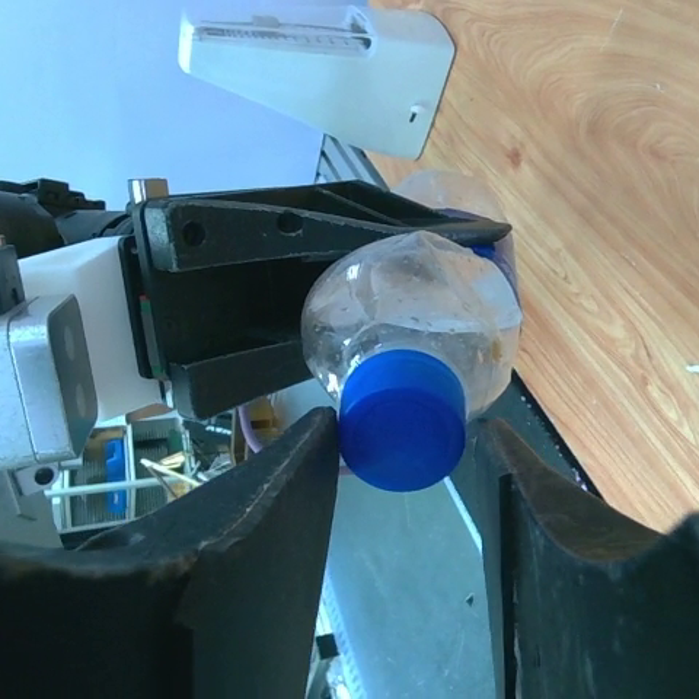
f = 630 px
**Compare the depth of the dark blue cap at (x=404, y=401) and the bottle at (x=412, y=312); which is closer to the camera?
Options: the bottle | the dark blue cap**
the dark blue cap

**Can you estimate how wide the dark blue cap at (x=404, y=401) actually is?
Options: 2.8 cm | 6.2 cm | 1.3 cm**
2.8 cm

